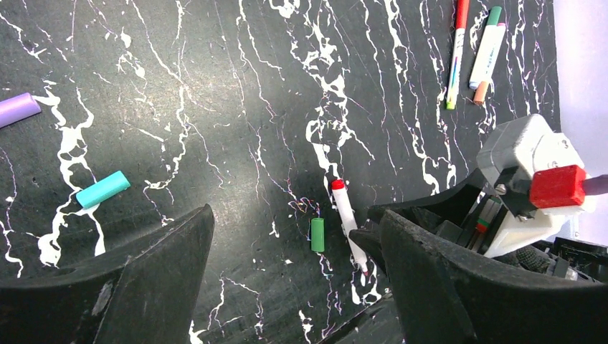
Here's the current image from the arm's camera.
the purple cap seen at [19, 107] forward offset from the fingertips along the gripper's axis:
6.1 cm.
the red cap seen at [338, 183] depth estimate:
30.0 cm.
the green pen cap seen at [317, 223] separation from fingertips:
14.7 cm.
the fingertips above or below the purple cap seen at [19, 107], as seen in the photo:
Below.
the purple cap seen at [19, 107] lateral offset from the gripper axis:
Left: 16.0 cm.
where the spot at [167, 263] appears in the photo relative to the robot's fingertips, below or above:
Below.
